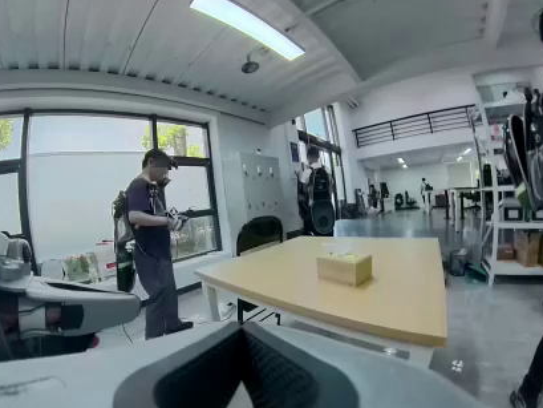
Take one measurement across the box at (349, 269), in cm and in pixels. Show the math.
Physical span ~ 18.1 cm
Opposite edges: (317, 269), (372, 269)
Span in the image = 372 - 317 = 55 px
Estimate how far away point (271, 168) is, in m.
3.007
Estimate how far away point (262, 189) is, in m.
2.869
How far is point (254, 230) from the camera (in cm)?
125.1
